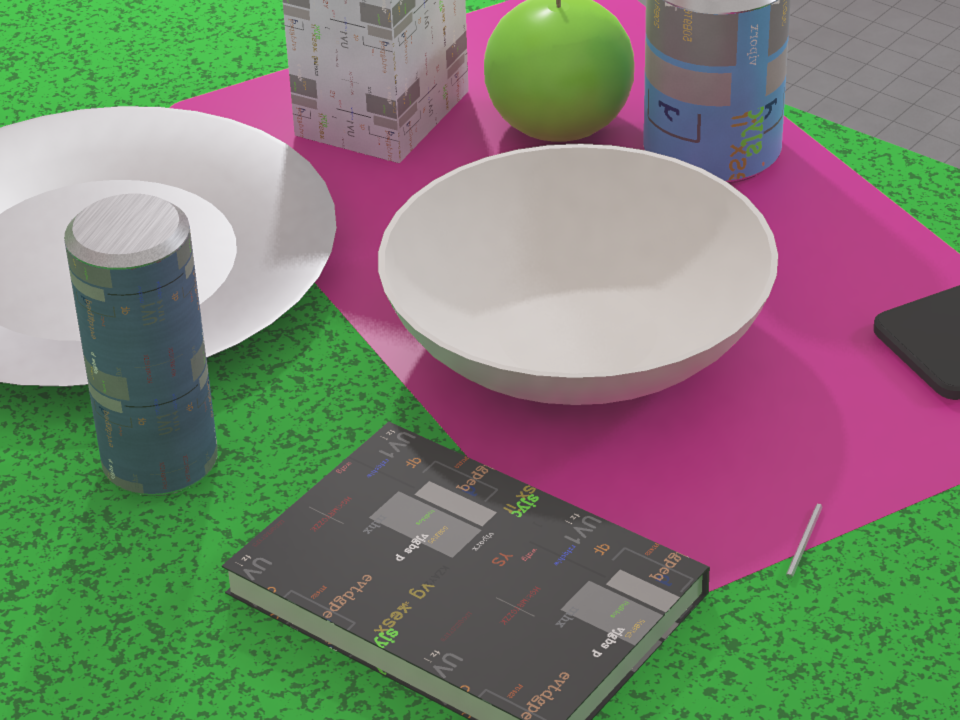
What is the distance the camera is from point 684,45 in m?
1.204

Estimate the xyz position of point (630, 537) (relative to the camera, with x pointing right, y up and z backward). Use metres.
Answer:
(0.064, -0.076, -1.017)

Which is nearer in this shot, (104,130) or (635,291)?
(635,291)

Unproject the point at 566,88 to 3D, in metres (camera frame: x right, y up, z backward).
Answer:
(0.045, 0.142, -1.244)

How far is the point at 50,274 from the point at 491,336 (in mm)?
230

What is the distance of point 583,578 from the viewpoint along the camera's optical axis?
0.998 m

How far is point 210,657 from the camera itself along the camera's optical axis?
991 mm

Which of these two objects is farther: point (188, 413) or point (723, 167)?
point (723, 167)

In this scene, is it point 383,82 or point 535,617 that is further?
point 383,82

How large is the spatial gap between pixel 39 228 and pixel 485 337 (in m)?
0.253

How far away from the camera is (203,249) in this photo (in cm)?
121.5

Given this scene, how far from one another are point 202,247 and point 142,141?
0.098 meters

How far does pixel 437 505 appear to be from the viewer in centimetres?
103.7

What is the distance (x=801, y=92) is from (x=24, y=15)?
4.652 feet

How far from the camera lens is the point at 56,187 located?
1263 mm

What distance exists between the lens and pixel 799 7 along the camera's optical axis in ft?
9.290

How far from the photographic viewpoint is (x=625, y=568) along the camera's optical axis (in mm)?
1002
